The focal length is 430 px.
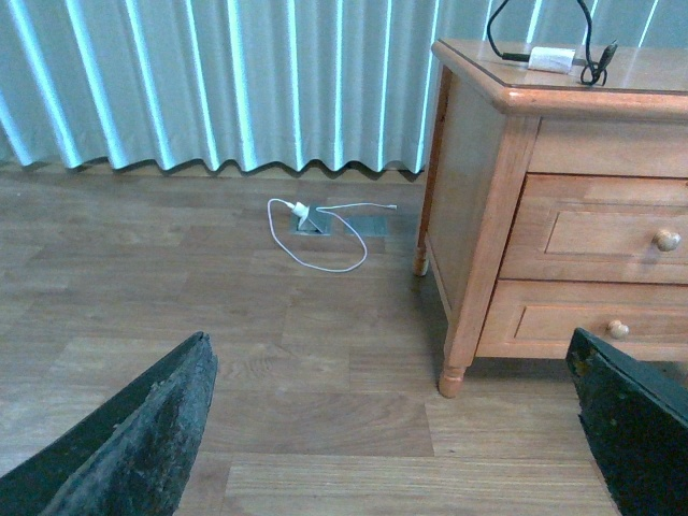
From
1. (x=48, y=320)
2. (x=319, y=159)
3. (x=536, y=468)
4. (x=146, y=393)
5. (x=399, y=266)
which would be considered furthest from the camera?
(x=319, y=159)

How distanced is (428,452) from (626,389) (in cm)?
63.5

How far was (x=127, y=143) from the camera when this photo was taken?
143.9 centimetres

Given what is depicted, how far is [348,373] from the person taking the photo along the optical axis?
78.6 cm

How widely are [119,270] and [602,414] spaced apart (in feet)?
3.629

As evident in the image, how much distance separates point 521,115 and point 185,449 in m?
0.462

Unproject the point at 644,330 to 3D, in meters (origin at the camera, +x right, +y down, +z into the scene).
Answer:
(0.440, 0.097, 0.622)

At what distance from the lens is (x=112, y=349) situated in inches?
32.12

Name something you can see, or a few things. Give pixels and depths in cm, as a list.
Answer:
- nightstand leg (452, 377): 70.7 cm
- drawer (603, 230): 53.0 cm
- charger (552, 59): 49.3 cm

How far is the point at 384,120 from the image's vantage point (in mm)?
1412

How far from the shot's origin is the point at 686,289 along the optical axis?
0.580 metres

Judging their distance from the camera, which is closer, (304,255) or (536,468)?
(536,468)

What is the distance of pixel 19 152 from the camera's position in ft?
4.593

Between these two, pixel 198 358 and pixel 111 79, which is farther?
pixel 111 79

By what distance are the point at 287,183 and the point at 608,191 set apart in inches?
43.92

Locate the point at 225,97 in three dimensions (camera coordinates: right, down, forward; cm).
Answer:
(-37.4, -52.6, 134.5)

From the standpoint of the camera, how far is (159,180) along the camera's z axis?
4.786ft

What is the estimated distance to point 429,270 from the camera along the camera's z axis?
41.71 inches
